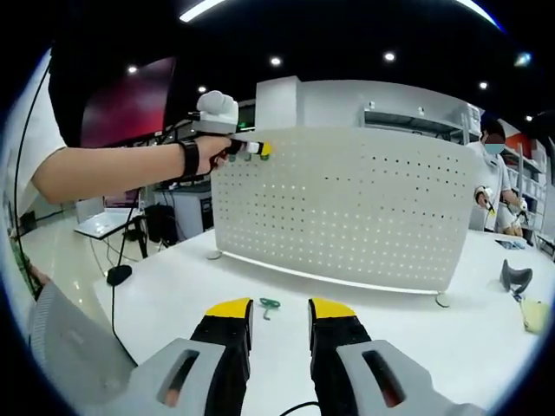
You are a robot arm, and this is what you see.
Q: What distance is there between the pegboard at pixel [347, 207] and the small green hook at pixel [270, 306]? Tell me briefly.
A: 26.8cm
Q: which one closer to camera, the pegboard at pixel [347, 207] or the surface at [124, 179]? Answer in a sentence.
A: The surface at [124, 179] is nearer.
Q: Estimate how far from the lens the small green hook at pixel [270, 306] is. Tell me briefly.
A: Depth: 34.9cm.
